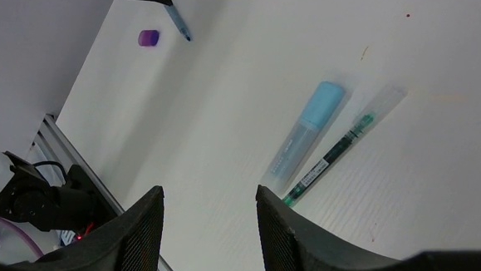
### After a pan to centre the small pale-blue pen cap at (328, 94) that goes twice as far as needed, on which side of centre does the small pale-blue pen cap at (328, 94) end up, left or right?
left

### In a re-render with exponential distance fog, which would show weaker contrast, the small pale-blue pen cap at (328, 94) or the purple cap at (147, 39)?
the purple cap

### Viewing this photo upside down, on which side of the purple cap at (147, 39) does the small pale-blue pen cap at (328, 94) appear: right or left?
left

### If the camera moved only as far as the purple cap at (147, 39) is away, would it still fall short of the small pale-blue pen cap at (328, 94)?
no

